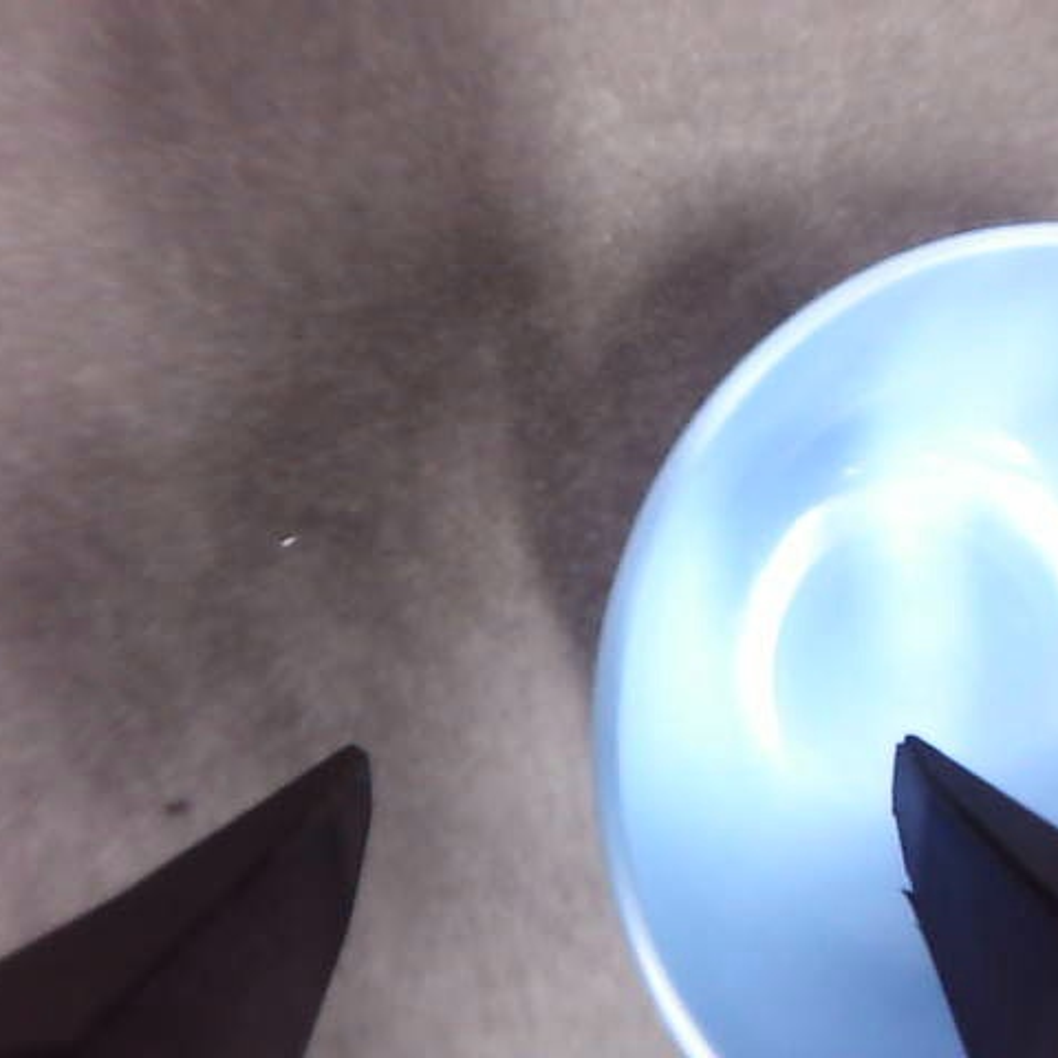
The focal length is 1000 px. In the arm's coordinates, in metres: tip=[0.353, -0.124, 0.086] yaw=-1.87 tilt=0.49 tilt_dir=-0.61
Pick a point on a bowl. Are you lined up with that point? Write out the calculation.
Bowl: pixel (973, 640)
Going straight down, the gripper lands at: (633, 763)
Offset right in the image ≈ 0.071 m
Offset up in the image ≈ 0.015 m
Image right, in the arm's axes = (cos(yaw), sin(yaw)) = (cos(-1.87), sin(-1.87)) = (-0.295, -0.956)
Image up, in the arm's axes = (-sin(yaw), cos(yaw)) = (0.956, -0.295)
Move = offset right · image right + offset up · image up = 0.071 · (-0.295, -0.956) + 0.015 · (0.956, -0.295) = (-0.007, -0.072) m
Target = tip + move = (0.353, -0.124) + (-0.007, -0.072) = (0.346, -0.196) m
Distance to move = √((-0.007)² + (-0.072)²) = 0.072 m
Lined up (within 0.02 m)? 0.072 ≥ 0.02, so no
